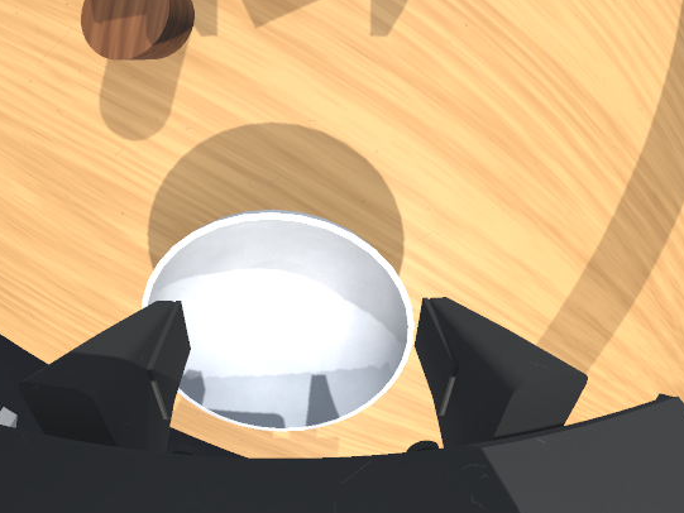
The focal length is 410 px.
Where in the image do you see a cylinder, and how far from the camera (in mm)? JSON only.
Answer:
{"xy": [135, 15], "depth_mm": 123}

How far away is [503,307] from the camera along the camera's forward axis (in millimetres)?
246

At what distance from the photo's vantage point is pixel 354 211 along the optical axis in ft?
0.686

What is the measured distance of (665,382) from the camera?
1.043 feet

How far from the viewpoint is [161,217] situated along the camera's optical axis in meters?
0.201

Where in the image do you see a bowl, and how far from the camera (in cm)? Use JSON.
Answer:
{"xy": [285, 319], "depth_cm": 23.1}

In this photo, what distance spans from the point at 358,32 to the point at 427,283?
142 mm

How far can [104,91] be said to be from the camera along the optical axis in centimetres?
16.8

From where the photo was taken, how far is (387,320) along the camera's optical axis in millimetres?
213

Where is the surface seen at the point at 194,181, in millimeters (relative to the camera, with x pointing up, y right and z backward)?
(38, -75, -194)

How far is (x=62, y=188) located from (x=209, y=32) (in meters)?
0.120

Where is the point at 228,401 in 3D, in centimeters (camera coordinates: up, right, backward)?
(-8.6, -6.6, -22.2)

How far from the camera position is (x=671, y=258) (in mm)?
245

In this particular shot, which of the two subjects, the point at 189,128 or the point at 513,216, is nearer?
the point at 189,128

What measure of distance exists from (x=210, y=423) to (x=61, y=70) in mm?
257

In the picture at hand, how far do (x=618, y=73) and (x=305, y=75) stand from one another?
181 mm

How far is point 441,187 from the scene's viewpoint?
0.207 metres
